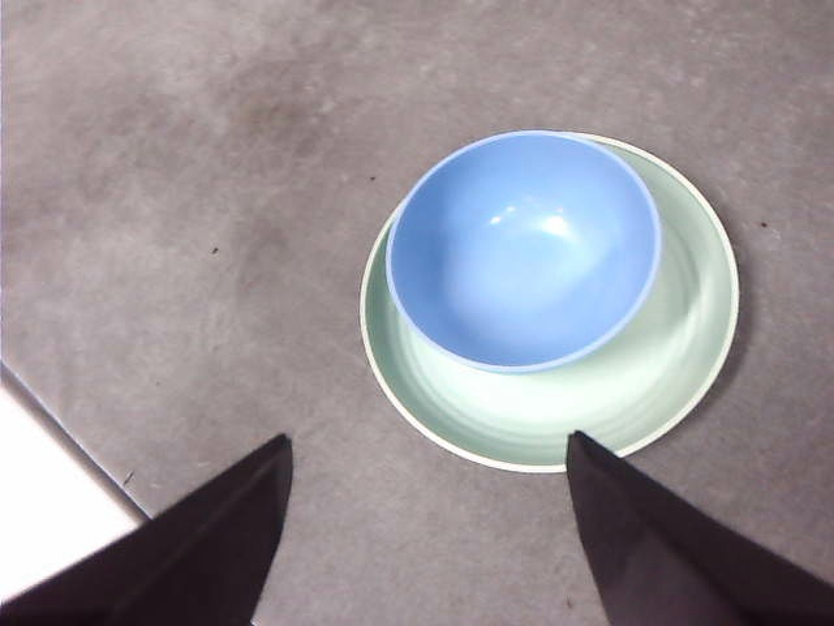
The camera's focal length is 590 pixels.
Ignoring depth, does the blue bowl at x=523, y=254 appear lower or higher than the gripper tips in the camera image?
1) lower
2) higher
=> 2) higher
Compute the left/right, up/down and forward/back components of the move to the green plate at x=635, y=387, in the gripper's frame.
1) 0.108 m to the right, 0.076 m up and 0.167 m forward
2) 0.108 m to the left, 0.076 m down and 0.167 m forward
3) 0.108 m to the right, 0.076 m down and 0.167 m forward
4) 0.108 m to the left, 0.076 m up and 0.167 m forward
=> 3) 0.108 m to the right, 0.076 m down and 0.167 m forward
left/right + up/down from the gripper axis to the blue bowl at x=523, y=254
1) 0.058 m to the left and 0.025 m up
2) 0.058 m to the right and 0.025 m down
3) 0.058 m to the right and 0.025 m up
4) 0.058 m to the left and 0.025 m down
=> 2) 0.058 m to the right and 0.025 m down
